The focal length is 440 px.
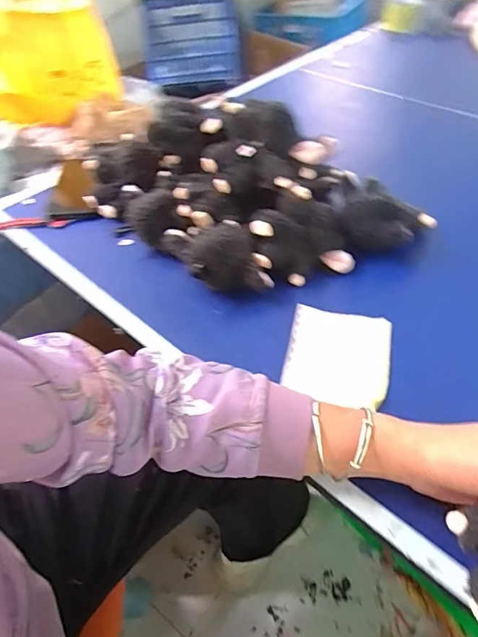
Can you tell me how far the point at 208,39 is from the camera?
58.50 inches

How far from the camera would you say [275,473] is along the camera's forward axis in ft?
1.210

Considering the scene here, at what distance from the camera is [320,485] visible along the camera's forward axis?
14.40 inches

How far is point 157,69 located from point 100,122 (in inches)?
33.77

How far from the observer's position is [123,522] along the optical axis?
46.7cm

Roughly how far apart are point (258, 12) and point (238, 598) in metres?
2.071

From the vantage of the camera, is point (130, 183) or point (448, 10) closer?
point (130, 183)

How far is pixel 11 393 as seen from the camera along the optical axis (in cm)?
25.1

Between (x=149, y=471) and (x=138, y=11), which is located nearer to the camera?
(x=149, y=471)

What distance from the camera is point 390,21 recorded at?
1.137 m

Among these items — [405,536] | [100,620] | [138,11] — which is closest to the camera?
[405,536]

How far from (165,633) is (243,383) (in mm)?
638

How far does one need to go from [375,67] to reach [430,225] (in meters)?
0.691

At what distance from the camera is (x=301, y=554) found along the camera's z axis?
2.637ft

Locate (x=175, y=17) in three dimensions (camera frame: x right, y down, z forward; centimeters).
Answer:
(-20.7, -97.8, 144.6)

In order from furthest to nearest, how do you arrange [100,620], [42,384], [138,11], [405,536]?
[138,11], [100,620], [405,536], [42,384]

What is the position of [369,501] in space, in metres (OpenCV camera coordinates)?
(0.110, 0.154, 0.359)

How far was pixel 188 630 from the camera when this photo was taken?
745 millimetres

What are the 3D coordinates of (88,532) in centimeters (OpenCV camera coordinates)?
(-16.0, 22.8, 45.9)

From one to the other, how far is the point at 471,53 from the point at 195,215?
87.6 centimetres

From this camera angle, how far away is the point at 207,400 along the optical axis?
1.142 feet

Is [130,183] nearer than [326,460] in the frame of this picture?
No

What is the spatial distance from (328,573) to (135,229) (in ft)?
2.271
